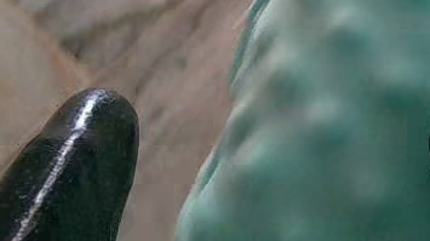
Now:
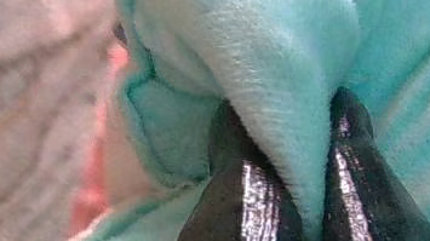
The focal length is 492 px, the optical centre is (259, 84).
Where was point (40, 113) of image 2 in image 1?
[136, 72]
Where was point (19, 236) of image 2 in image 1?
hidden
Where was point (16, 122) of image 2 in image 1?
[115, 78]
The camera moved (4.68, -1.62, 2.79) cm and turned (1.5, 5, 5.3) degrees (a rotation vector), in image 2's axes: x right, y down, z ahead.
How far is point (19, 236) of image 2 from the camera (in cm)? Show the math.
Same point in image 1: hidden, so can't triangulate
Estimated depth ≈ 48.7 cm
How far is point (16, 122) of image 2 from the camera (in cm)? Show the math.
Same point in image 1: (115, 78)
Lens distortion: small
With the camera's turn undone = (115, 78) rotated by (-1.5, -5, -5.3) degrees = (68, 107)
Shift in x = 68 − 16 = 52 px
Pixels from centre = 68 − 259 = -191 px
Depth = (focal length × move right − pixels from centre × move ahead) / shift = (492 × 4.68 − (-191) × 2.79) / 52 = (2302.56 − (-532.89)) / 52 = 2835.45 / 52 = 54.5 cm
